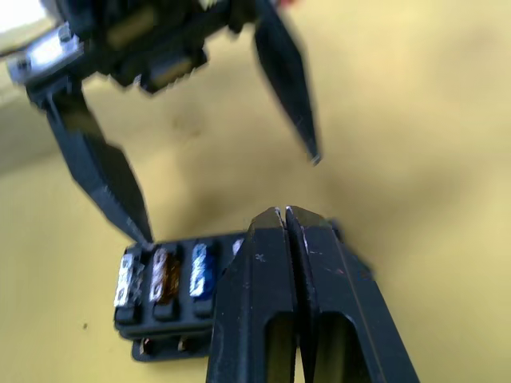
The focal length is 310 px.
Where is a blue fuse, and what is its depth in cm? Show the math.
Position in the image: (203, 277)
Opposite edges: (201, 299), (205, 244)
Apparent span = √((205 - 201)² + (299 - 244)²) = 55 px
True span ≈ 2.2 cm
Depth = focal length · true span / apparent span = 310 · 2.2 / 55 = 12.4 cm
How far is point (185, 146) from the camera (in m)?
0.196
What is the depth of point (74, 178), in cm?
12.2
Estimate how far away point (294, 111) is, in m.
0.134
